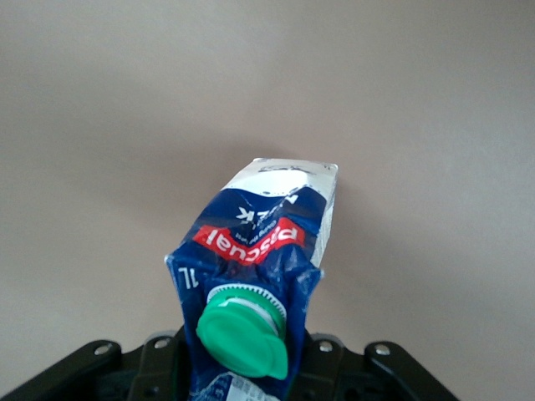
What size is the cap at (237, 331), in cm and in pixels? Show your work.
True size ≈ 3.1 cm
Opposite edges: (196, 328), (285, 335)
Apparent size = √((285 − 196)² + (335 − 328)²) = 89 px
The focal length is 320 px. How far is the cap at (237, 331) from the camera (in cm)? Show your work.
Distance from the camera = focal length × true size ÷ apparent size = 320 × 3.1 ÷ 89 = 11.1 cm
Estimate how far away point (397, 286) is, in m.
0.363
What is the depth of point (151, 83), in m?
0.340
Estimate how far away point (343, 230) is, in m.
0.355
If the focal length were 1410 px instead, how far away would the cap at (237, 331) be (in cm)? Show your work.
Distance from the camera = focal length × true size ÷ apparent size = 1410 × 3.1 ÷ 89 = 49.1 cm
